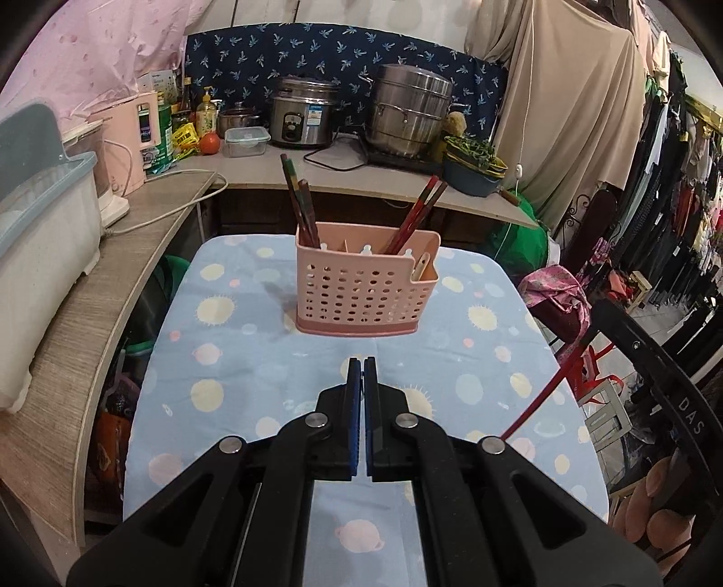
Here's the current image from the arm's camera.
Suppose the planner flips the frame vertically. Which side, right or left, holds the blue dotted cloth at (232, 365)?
left
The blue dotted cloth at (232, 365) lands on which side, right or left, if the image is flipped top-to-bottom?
left
